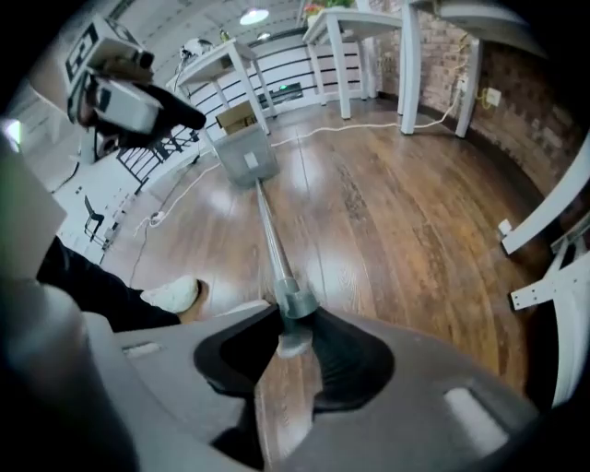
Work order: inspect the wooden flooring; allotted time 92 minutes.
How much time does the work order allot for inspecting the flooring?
The work order allots 92 minutes for the inspection.
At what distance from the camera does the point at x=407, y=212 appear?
0.332m
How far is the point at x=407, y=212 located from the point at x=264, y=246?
0.436m
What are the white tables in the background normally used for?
They are normally used as raised flat surfaces on which to work or place items.
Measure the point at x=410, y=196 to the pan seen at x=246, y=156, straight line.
0.628m
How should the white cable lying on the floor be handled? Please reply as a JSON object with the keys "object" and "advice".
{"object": "white cable", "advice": "Move it gently without pulling it taut, and keep it clear of feet and moving equipment."}
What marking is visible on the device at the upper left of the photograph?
It bears a square black-and-white marker pattern.
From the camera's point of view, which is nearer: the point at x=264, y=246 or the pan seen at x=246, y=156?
The point at x=264, y=246
